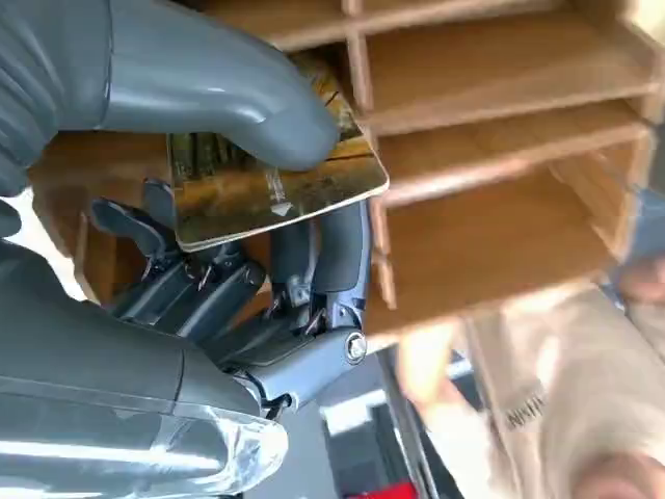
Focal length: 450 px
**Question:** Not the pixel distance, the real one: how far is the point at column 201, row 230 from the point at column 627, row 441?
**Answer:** 0.762 m.

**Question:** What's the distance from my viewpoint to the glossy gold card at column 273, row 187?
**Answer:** 0.131 m.

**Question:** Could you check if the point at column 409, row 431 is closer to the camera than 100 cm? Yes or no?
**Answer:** No.

